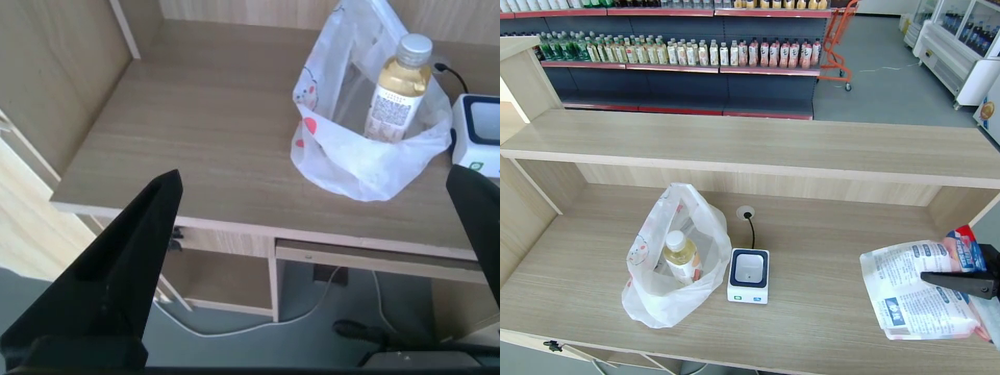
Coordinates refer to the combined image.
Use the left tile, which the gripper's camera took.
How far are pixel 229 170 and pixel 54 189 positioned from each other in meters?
0.27

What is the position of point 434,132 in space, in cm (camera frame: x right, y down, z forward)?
(24.4, -7.3, 43.6)

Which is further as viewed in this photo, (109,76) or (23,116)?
(109,76)

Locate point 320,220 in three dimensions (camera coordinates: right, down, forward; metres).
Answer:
(0.094, 0.044, 0.454)

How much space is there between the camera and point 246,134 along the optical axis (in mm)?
548

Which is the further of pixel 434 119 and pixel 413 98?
pixel 434 119

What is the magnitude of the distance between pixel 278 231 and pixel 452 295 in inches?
29.70

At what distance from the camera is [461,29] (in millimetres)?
635

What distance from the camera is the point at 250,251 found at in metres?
0.57

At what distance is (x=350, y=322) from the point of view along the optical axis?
1.03 meters

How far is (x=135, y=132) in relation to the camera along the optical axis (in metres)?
0.56

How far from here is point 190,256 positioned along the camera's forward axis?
3.321 feet

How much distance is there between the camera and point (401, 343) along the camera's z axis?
0.98 meters

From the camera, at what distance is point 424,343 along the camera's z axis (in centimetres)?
97.7

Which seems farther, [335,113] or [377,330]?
[377,330]

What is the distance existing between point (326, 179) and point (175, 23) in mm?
506

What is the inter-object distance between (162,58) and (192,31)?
10.1cm
